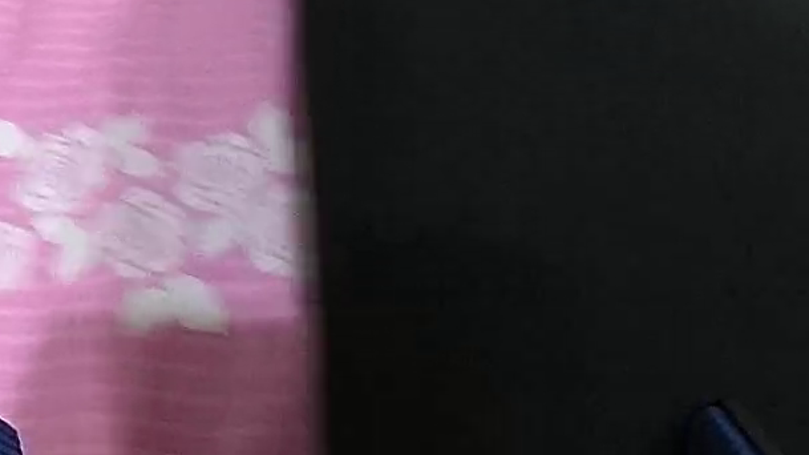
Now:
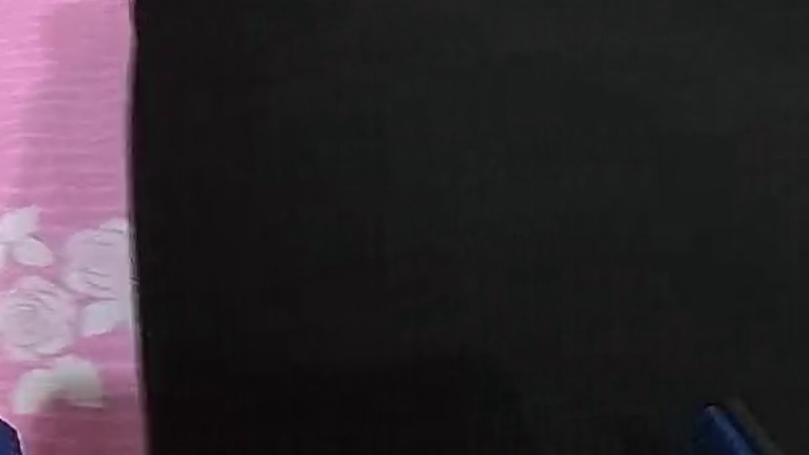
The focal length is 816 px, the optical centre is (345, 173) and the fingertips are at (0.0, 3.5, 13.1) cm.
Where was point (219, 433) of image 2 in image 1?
[384, 356]
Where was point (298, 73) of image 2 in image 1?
out of view
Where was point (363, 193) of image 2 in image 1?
[529, 107]
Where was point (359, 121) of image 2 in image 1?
[522, 33]
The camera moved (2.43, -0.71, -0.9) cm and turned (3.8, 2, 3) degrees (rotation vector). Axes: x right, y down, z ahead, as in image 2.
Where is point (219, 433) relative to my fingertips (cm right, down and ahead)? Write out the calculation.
Same point in image 1: (384, 356)
Lens distortion: small
Without the rotation = (384, 356) rotated by (-3.8, -2, -3) degrees = (367, 412)
Parallax in x = 367 - 219 = 148 px
Pixels from centre = 367 - 345 = 22 px
Depth = (focal length * move right - pixels from centre * move ahead) / parallax = (816 * 2.43 - 22 * (-0.9)) / 148 = (1982.88 - (-19.8)) / 148 = 2002.68 / 148 = 13.5 cm
Right of the camera ≈ -2.2 cm
Down from the camera ≈ 4.5 cm
From the fingertips = (right, down, depth) - fingertips = (-2.2, 4.5, 13.5) - (0.0, 3.5, 13.1) = (-2.2, 1.0, 0.4) cm
Would the fingertips close on that exact spot? maybe
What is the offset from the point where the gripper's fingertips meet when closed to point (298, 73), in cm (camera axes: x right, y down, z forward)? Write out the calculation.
Same point in image 1: out of view, so can't triangulate
Depth by eye ≈ 16.5 cm
Right of the camera = (x - centre x) * depth / focal length = (298 - 345) * 16.5 / 816 = -1.0 cm
Down from the camera = (y - centre y) * depth / focal length = (73 - 173) * 16.5 / 816 = -2.0 cm
From the fingertips = (right, down, depth) - fingertips = (-1.0, -2.0, 16.5) - (0.0, 3.5, 13.1) = (-1.0, -5.5, 3.4) cm
Would the fingertips close on that exact spot? no
